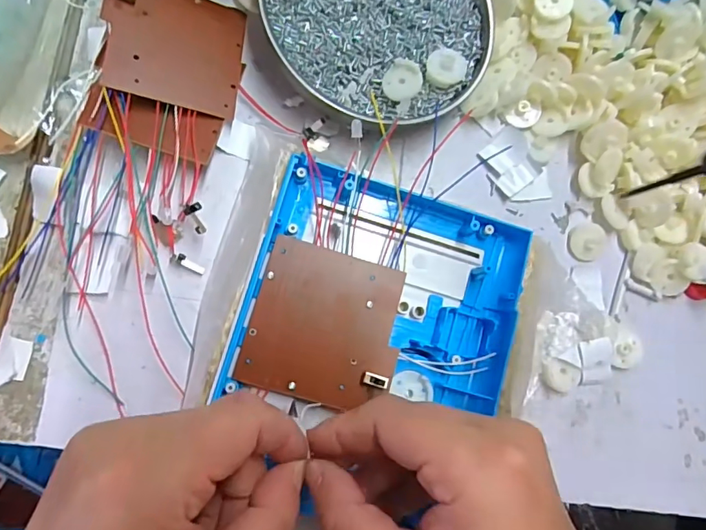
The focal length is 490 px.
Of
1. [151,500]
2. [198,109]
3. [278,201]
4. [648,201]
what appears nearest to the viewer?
[151,500]

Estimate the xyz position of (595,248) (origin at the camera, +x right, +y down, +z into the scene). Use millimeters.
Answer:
(151, -10, 308)

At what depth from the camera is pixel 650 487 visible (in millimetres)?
299

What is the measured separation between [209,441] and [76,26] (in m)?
0.24

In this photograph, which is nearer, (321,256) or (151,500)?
(151,500)

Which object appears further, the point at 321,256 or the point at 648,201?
the point at 648,201

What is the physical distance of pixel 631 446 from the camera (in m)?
0.30

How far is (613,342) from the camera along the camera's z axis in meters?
0.30

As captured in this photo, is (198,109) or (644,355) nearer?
(198,109)

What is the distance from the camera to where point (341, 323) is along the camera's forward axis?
243mm

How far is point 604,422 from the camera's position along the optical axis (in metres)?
0.30

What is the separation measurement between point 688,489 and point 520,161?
225mm

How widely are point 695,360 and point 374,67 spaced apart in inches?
10.59

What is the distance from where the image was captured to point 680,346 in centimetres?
30.9

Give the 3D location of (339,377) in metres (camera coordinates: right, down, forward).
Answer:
(-0.007, 0.054, 0.238)

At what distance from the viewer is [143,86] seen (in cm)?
25.7

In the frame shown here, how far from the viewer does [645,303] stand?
12.28 inches

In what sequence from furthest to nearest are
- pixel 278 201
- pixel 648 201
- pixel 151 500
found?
pixel 648 201 → pixel 278 201 → pixel 151 500

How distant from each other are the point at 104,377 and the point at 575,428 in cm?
26.9

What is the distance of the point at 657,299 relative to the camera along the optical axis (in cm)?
31.1

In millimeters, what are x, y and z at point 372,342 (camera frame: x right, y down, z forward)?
(9, 38, 242)

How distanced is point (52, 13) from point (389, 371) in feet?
0.85

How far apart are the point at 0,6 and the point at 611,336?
0.38 m
